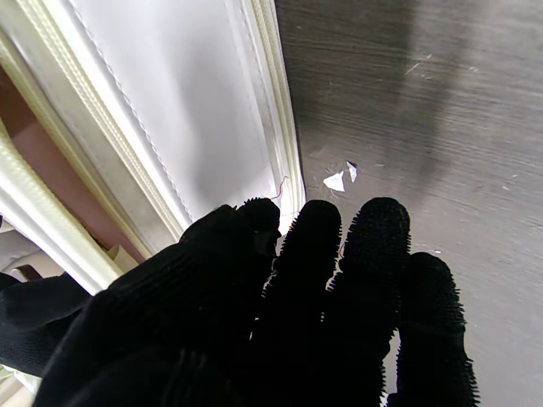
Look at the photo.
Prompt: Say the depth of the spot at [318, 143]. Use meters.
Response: ~0.160 meters.

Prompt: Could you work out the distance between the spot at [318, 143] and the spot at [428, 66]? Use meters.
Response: ~0.060 meters.

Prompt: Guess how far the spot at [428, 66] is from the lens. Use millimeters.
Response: ~109 millimeters.

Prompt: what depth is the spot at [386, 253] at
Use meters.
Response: ~0.095 meters.

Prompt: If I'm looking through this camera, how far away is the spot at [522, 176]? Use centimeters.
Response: ~11.8 centimeters.

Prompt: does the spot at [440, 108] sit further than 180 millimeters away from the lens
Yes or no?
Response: No.

